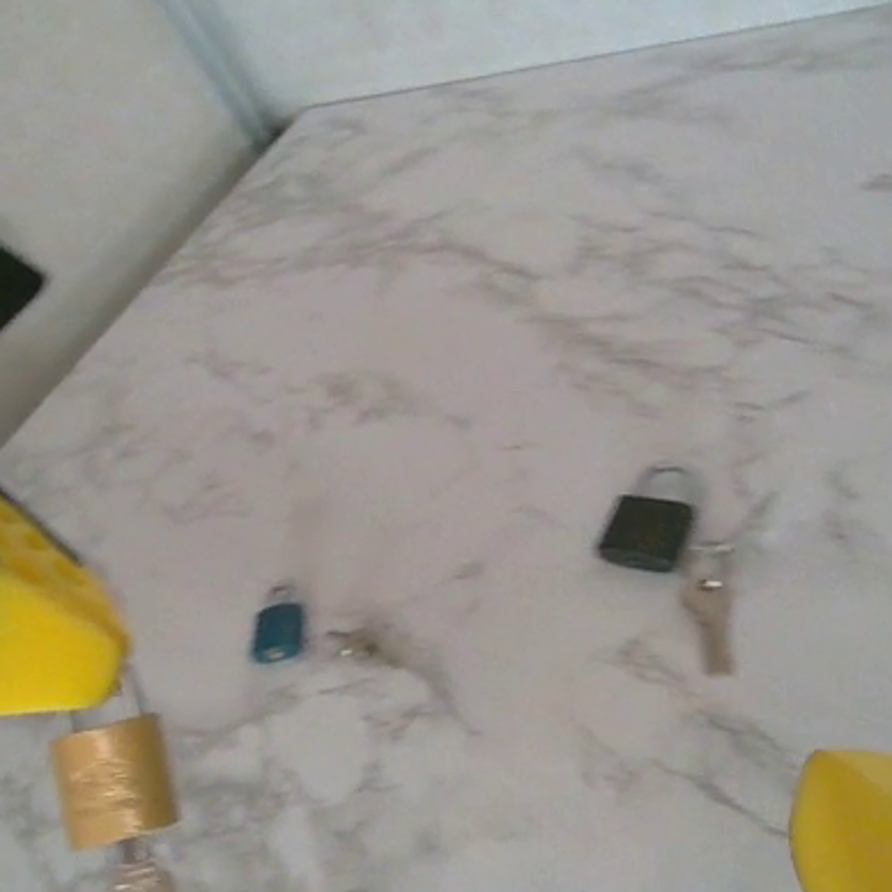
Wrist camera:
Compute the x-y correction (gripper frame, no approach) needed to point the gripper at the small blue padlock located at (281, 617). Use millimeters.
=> Left: 29 mm, down: 181 mm
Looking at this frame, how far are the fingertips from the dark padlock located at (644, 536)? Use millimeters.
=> Approx. 287 mm
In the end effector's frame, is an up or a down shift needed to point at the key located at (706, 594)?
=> Down
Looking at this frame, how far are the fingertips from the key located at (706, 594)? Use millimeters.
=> Approx. 282 mm
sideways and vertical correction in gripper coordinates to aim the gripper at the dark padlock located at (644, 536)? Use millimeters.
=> Right: 118 mm, down: 108 mm
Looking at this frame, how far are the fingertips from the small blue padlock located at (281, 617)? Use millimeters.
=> Approx. 340 mm
